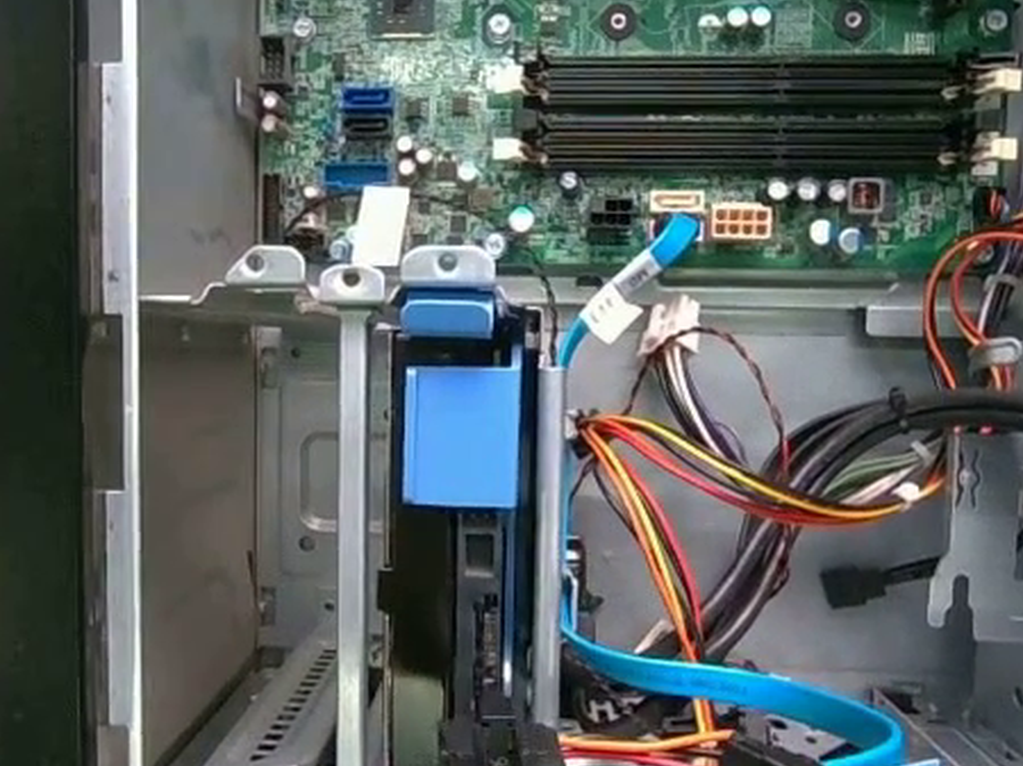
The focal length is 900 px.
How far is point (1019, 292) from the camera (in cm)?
27.5
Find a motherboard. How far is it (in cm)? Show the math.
Location: (585, 51)
Edges: (260, 68), (1012, 68)
Apparent size = 1012 - 260 = 752 px
Real size: about 23.9 cm
Depth = focal length * real size / apparent size = 900 * 23.9 / 752 = 28.6 cm
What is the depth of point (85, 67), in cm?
15.7
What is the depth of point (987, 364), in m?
0.270
